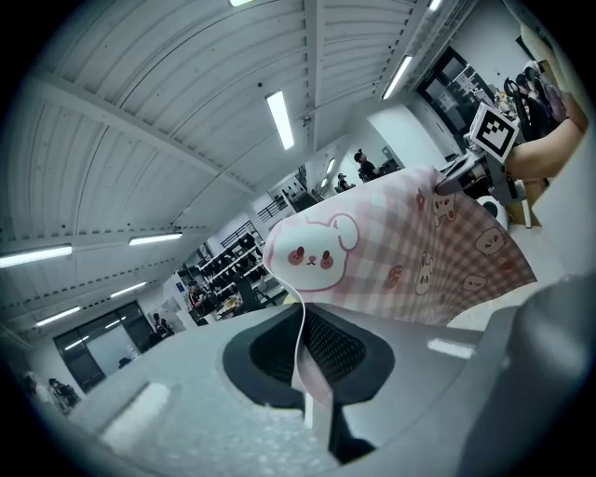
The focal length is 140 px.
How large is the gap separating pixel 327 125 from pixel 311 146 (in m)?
0.65

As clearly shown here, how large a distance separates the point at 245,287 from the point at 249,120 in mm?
2536

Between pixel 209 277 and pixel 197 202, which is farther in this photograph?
pixel 209 277

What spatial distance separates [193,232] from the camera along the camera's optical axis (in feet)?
10.63

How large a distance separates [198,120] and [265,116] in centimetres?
98.6

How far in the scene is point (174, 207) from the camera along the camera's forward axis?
2.14 metres

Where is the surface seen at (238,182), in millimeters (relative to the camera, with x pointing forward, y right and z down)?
(2715, -1296, -1154)

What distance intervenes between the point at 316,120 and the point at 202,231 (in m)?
3.99

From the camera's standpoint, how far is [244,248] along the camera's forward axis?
3306 mm

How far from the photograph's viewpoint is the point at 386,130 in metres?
2.40

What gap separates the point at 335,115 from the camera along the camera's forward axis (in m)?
2.50

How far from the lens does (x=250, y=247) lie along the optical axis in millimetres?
3292

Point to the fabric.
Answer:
[400,252]

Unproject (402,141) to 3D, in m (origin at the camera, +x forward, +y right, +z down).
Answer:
(2.360, 2.263, -2.130)

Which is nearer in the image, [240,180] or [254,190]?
[240,180]

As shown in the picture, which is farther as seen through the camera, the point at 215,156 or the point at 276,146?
the point at 276,146

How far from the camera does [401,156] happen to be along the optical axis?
2.47m

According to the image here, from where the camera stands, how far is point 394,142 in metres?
2.43
